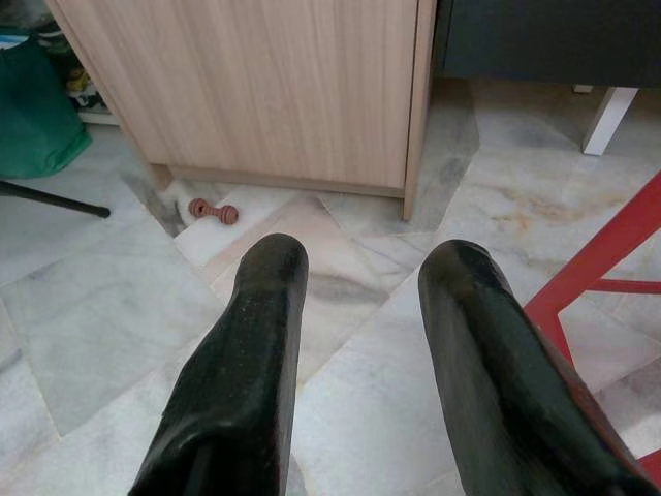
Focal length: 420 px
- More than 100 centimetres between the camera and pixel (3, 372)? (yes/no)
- no
